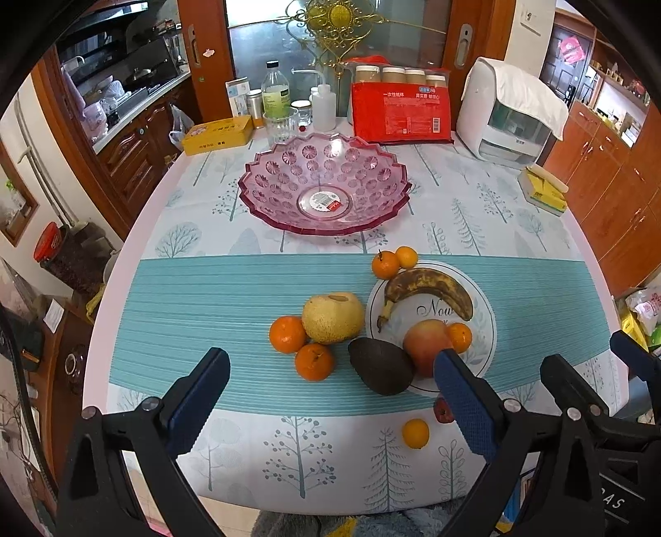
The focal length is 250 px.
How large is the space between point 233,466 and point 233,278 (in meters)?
0.262

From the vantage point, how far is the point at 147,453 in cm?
4.3

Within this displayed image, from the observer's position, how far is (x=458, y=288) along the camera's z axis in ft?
1.058

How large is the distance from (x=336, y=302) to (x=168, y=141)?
184.2 cm

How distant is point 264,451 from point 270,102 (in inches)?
28.17

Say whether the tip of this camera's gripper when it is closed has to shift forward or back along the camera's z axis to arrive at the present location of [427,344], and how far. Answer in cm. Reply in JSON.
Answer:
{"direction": "forward", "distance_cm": 12.4}

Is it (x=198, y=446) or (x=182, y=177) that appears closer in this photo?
(x=198, y=446)

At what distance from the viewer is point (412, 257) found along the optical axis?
0.352m

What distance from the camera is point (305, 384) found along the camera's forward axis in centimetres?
28.7

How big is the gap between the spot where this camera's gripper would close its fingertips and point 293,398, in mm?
186

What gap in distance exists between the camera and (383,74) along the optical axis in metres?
0.433

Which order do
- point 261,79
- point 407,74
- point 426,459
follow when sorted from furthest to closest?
point 261,79
point 407,74
point 426,459

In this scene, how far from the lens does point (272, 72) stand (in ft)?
1.517

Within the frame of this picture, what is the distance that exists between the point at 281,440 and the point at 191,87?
2.377 meters

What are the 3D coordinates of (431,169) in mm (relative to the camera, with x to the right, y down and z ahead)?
(235, -255, 511)

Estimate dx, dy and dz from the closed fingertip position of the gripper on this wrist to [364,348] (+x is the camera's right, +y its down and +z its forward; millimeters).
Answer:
(39, 40, 140)

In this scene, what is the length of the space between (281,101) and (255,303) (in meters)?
0.522

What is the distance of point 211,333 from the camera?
316 mm

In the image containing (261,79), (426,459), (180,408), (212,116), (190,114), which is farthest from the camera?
(190,114)

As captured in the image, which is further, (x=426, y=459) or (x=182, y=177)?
(x=182, y=177)

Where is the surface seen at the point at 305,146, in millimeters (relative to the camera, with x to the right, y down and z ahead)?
(-47, -264, 453)

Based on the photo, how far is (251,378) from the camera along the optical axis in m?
0.288

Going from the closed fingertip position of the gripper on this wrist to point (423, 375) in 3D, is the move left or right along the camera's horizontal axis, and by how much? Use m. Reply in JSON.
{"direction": "right", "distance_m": 0.107}

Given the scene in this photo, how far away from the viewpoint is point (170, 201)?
0.456 metres

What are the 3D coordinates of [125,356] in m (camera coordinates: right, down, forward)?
(-0.315, 0.119, 0.288)

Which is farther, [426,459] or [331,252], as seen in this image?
[331,252]

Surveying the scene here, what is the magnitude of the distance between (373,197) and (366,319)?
0.214 meters
